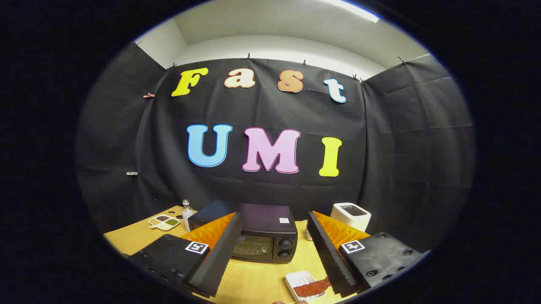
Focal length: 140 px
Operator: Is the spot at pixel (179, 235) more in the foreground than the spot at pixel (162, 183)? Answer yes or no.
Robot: yes
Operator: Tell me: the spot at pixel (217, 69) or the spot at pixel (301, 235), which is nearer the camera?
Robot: the spot at pixel (301, 235)
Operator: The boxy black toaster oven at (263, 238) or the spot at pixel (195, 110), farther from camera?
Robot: the spot at pixel (195, 110)
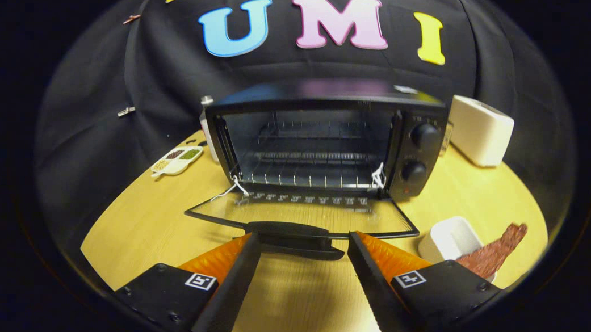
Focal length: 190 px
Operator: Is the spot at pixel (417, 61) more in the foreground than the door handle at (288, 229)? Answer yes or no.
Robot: no
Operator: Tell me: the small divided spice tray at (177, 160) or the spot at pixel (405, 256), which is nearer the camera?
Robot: the spot at pixel (405, 256)
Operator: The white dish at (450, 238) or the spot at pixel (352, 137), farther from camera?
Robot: the spot at pixel (352, 137)
